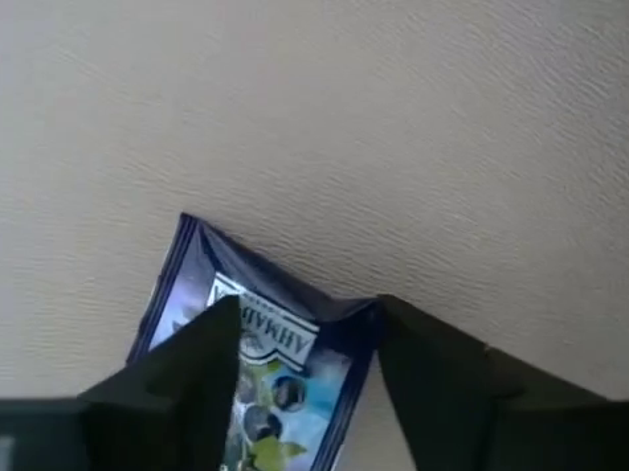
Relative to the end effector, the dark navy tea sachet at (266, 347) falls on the left.
